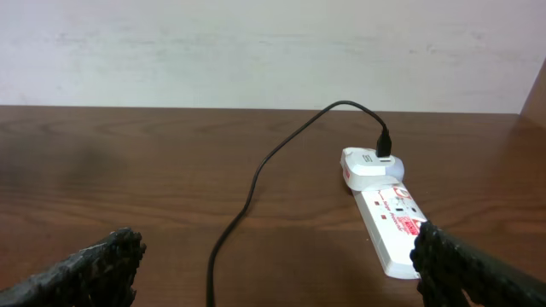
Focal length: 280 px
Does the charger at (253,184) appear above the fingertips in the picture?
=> Yes.
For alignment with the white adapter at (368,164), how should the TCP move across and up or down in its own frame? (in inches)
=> To center the white adapter at (368,164) on the tool axis, the gripper moves 5 in right and 3 in down.
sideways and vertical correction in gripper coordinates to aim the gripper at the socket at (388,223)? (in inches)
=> Aligning the claw with the socket at (388,223) in the gripper frame takes 5 in right and 4 in down.
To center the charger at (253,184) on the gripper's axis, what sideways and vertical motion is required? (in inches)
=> To center the charger at (253,184) on the tool axis, the gripper moves 1 in left and 5 in down.
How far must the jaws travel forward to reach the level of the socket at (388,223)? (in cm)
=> Only counting the approach direction, the socket at (388,223) is forward of the fingertip plane by 16 cm.
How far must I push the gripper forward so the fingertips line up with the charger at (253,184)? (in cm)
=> Along where the gripper points, the separation between its tips and the charger at (253,184) is 24 cm.
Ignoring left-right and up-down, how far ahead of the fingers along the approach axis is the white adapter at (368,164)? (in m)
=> For the fingertips to be even with the white adapter at (368,164), the arm must advance 0.22 m.
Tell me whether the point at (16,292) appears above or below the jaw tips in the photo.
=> In the photo, the point at (16,292) is below the jaw tips.
